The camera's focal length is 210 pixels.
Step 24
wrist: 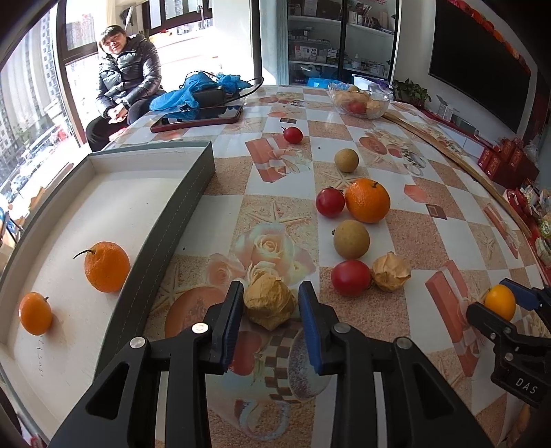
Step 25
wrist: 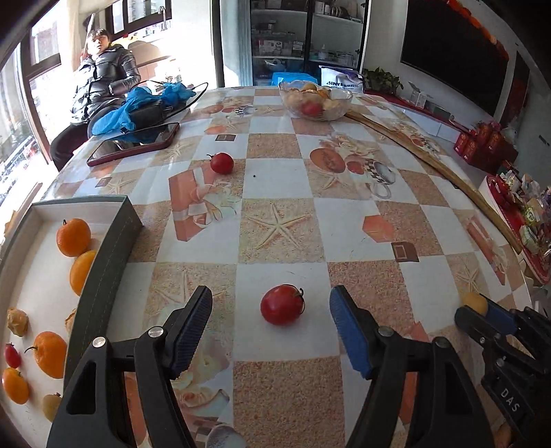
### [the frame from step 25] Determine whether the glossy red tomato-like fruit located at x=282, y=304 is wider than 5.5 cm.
No.

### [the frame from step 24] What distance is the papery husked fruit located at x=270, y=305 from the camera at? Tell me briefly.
About 10.2 cm from the camera.

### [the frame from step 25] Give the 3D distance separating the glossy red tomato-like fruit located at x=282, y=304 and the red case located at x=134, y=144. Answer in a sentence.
The distance is about 30.4 cm.

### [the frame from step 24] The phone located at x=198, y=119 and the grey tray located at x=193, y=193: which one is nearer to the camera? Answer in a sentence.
The grey tray is closest.

